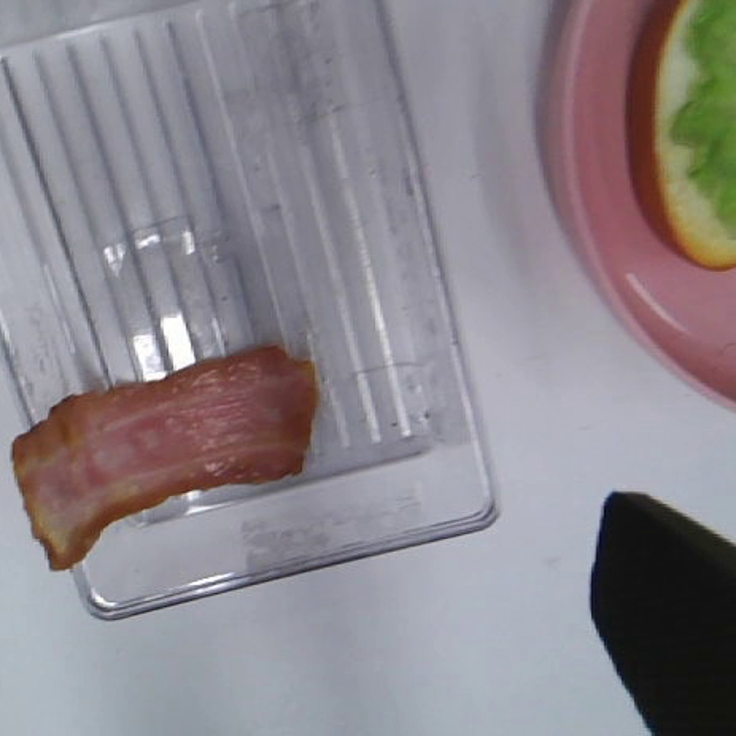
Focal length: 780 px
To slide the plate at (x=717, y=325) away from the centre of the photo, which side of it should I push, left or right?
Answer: left
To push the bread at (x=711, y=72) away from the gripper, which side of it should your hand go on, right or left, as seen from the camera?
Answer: left
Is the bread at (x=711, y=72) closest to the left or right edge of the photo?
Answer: right
